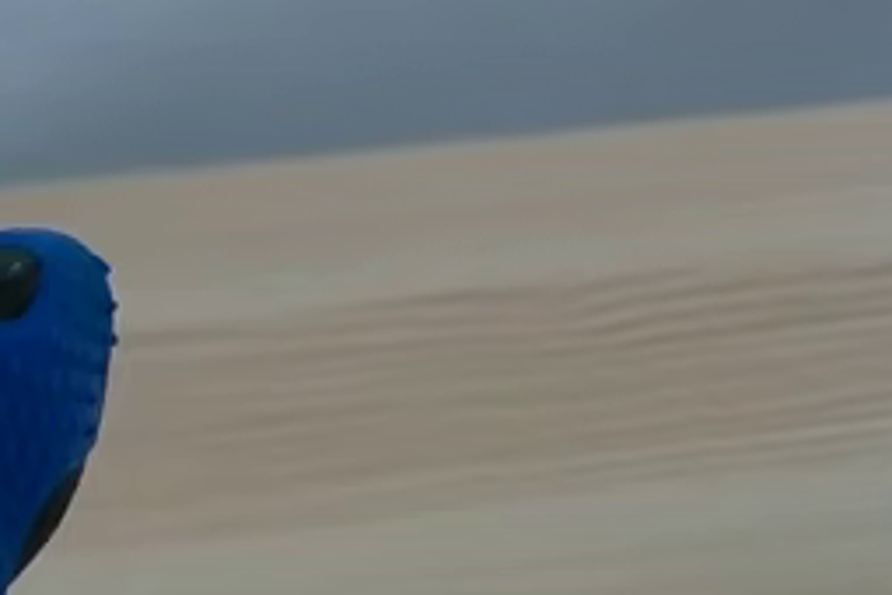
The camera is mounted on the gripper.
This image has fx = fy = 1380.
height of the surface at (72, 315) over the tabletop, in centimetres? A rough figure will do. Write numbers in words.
Twenty-two centimetres.
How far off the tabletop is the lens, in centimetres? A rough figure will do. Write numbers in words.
Thirty centimetres.
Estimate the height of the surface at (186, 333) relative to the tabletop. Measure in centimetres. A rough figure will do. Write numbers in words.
Zero centimetres.
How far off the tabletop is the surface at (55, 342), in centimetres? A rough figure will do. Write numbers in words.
Twenty-two centimetres.
